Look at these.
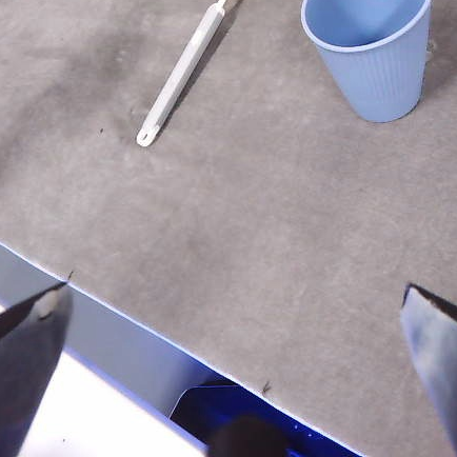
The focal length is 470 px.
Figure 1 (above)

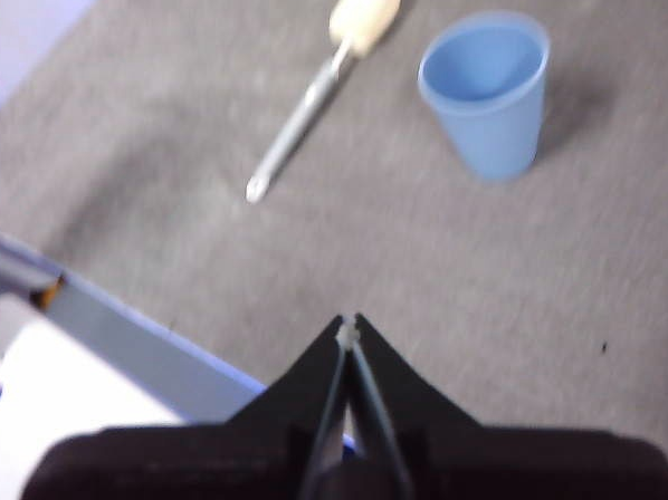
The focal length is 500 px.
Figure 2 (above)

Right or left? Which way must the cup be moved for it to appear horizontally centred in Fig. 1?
left

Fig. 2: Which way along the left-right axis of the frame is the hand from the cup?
left

